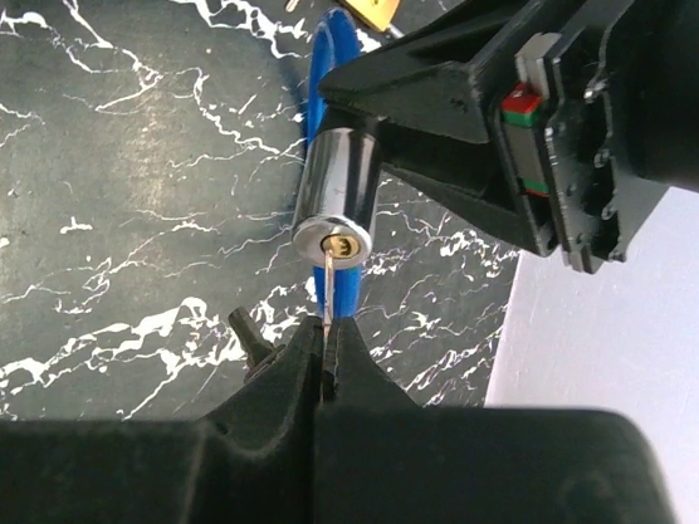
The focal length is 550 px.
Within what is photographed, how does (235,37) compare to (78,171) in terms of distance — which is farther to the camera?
(235,37)

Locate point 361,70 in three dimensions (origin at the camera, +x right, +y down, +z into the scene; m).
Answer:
(0.004, -0.063, 0.179)

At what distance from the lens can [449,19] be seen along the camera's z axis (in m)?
0.17

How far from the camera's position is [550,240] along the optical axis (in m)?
0.17

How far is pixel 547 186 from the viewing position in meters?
0.14

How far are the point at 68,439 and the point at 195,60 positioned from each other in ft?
1.03

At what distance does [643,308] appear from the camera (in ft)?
2.13

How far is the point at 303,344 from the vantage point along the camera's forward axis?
115 millimetres

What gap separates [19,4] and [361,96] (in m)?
0.18

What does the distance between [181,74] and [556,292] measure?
1.867ft

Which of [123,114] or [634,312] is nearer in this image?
[123,114]

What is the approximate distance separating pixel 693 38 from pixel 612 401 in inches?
26.41

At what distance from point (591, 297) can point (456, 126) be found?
615 millimetres

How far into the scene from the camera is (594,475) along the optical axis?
31mm

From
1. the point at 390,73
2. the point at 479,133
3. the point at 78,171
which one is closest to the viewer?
the point at 479,133

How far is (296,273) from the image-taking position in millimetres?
426

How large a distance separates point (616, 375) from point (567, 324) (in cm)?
8.5

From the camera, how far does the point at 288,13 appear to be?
13.71 inches

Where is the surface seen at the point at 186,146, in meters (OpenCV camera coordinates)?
(-0.097, -0.069, 0.325)

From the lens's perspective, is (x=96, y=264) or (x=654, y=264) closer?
(x=96, y=264)

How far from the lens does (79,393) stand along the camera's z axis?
1.061 feet

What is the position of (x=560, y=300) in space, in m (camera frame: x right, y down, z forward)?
(0.279, 0.052, 0.715)

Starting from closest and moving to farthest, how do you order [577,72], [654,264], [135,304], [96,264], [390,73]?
[577,72], [390,73], [96,264], [135,304], [654,264]
